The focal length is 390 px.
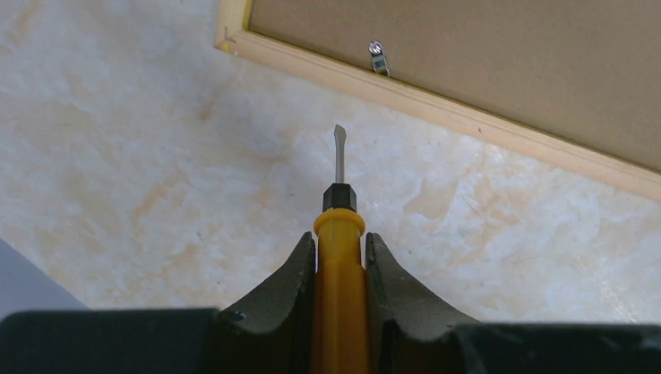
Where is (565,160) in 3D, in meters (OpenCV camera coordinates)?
(0.145, -0.016, 0.233)

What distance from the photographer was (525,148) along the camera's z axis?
9.26 inches

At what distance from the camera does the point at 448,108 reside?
23.3 centimetres

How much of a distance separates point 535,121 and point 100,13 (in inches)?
11.15

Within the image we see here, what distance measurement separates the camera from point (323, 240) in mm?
130

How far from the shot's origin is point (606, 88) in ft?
0.699

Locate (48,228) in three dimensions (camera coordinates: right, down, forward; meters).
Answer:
(-0.245, 0.036, 0.342)

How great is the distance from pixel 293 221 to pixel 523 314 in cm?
19.5

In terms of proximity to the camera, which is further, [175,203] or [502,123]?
[175,203]

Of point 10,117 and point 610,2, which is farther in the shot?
point 10,117

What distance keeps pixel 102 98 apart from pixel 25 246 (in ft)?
0.587

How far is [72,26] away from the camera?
0.263 m

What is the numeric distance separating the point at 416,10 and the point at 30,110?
28.7cm

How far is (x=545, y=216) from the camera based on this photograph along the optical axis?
0.260 m

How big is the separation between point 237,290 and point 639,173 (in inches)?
12.06

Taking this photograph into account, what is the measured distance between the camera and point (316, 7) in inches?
8.81

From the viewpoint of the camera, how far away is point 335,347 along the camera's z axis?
0.325 ft

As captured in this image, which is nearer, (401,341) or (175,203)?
(401,341)

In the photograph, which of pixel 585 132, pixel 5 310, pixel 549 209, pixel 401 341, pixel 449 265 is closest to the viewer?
pixel 401 341

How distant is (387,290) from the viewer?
9.4 cm

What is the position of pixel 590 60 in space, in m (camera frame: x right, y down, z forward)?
(0.145, -0.070, 0.209)

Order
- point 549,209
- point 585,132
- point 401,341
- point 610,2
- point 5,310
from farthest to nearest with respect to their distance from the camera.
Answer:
1. point 5,310
2. point 549,209
3. point 585,132
4. point 610,2
5. point 401,341

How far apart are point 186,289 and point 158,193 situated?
0.308ft
